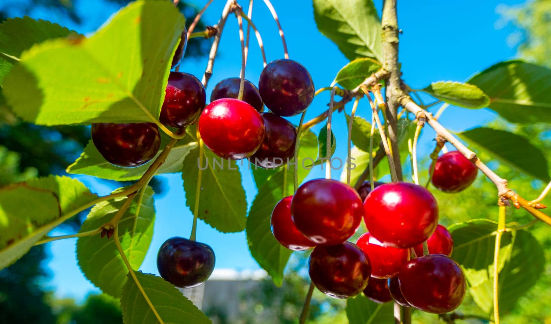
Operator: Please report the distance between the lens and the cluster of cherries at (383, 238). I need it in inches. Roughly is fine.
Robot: 5 in.
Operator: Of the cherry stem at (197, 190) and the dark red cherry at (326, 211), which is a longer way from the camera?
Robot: The cherry stem.
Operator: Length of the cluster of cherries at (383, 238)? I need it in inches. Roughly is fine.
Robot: 2 in.
